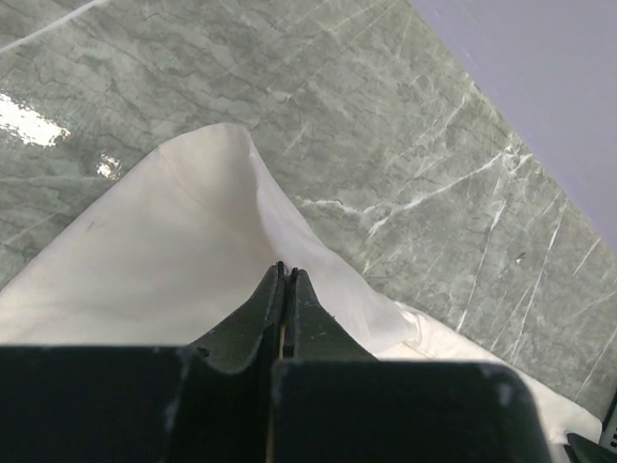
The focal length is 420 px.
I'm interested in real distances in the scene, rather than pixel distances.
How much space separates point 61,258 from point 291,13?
20.0cm

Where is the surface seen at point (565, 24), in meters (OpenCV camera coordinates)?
(0.167, -0.135, 0.268)

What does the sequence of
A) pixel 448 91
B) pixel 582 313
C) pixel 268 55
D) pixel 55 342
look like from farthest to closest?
pixel 582 313 → pixel 448 91 → pixel 268 55 → pixel 55 342

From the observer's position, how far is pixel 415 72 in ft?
1.050

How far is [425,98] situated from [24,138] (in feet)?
0.888

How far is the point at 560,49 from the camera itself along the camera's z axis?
0.943 feet

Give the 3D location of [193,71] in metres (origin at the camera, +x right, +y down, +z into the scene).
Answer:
(-0.067, -0.093, 0.240)

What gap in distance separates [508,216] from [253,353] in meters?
0.386

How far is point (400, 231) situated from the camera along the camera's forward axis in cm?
33.6

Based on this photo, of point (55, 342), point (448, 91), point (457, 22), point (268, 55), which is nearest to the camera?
point (55, 342)

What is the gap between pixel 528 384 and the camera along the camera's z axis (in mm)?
459

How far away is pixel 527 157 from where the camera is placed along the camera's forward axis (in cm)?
40.3

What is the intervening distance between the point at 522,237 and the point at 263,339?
0.403 meters

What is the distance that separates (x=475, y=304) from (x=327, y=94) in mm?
245

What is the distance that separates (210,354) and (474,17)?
320 millimetres

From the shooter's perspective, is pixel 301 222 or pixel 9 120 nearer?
pixel 9 120

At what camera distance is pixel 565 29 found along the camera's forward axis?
10.67 inches

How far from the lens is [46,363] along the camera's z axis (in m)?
0.033

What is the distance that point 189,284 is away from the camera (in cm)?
25.8

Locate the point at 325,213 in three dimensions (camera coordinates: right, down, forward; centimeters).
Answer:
(1.2, -1.3, 29.9)

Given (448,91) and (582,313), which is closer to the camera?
(448,91)

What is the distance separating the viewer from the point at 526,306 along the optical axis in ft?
1.440
